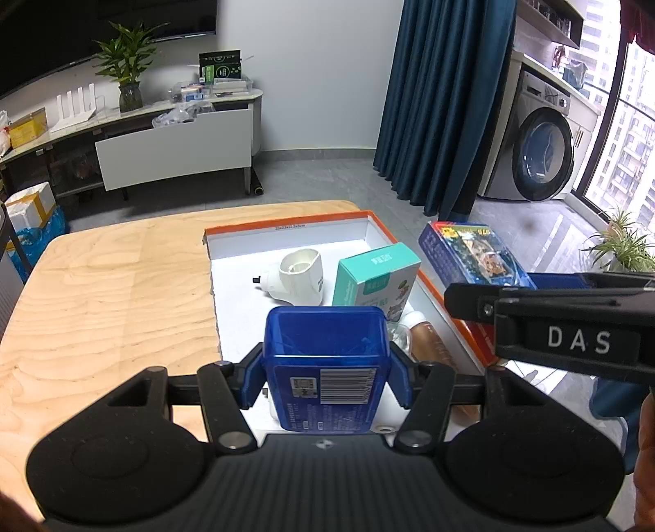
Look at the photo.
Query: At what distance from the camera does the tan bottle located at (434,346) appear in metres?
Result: 0.289
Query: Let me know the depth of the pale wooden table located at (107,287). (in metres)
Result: 0.332
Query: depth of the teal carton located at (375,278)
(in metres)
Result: 0.241
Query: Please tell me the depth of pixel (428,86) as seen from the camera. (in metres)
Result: 1.064
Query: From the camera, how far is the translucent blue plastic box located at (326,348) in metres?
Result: 0.149
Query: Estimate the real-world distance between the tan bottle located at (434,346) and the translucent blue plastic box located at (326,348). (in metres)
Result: 0.180
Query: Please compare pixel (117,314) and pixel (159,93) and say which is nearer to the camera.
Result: pixel (117,314)
